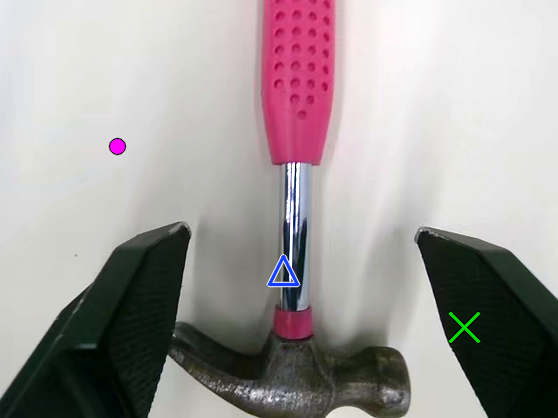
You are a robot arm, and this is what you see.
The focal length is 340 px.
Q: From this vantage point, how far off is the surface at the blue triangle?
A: 103 mm
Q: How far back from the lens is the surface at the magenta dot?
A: 101 mm
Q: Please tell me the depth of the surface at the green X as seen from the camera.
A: 77 mm
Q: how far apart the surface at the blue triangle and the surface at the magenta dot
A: 62 mm
